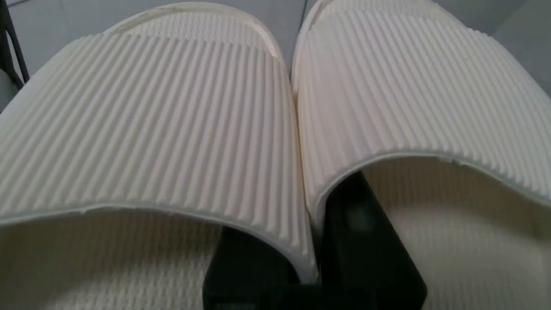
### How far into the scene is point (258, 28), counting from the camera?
16.2 centimetres

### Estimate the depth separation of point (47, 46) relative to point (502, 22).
53.0 centimetres

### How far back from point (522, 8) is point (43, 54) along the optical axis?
54.2 centimetres

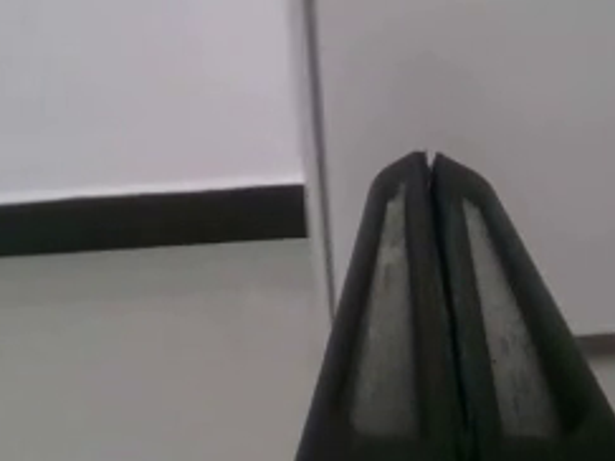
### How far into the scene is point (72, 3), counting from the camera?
74.5 centimetres

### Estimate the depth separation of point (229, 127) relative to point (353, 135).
32.1 centimetres

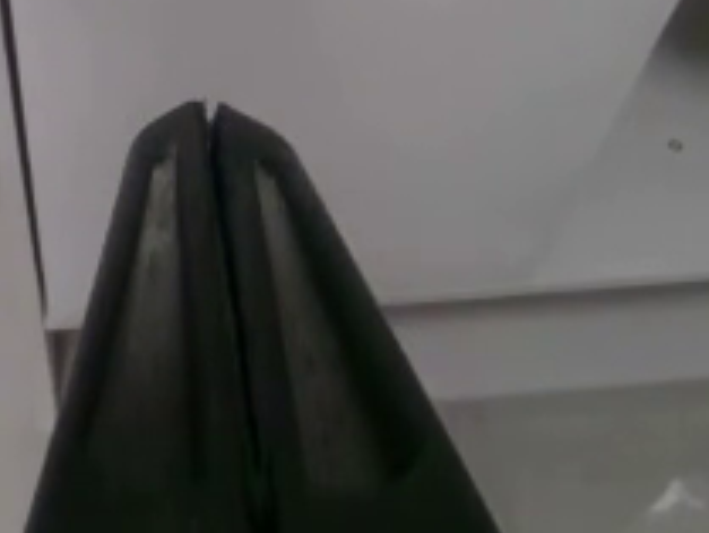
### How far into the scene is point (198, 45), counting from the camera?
41.7 centimetres

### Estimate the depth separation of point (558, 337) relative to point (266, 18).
35.2 centimetres

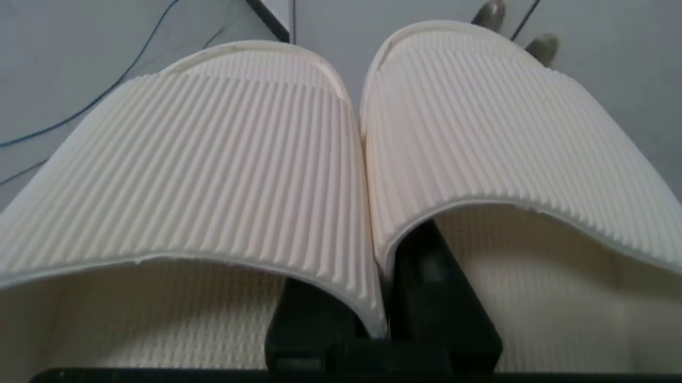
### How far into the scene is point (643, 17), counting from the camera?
18.3 centimetres

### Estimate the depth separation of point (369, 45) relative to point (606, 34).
17.0 centimetres

